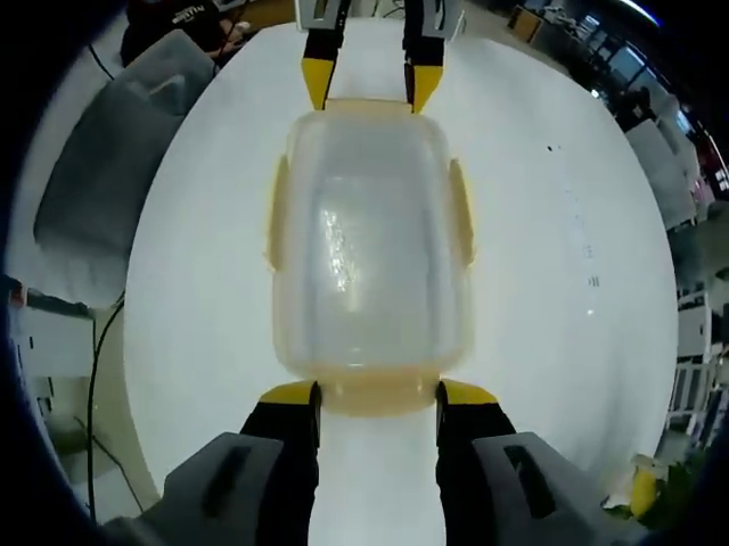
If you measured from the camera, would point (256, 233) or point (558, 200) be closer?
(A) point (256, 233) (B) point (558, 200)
A

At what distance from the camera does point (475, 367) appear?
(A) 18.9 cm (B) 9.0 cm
A

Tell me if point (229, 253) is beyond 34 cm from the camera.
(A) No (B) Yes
A

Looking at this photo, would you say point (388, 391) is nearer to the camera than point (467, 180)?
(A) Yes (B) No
A

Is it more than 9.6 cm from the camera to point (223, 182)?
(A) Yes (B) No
A

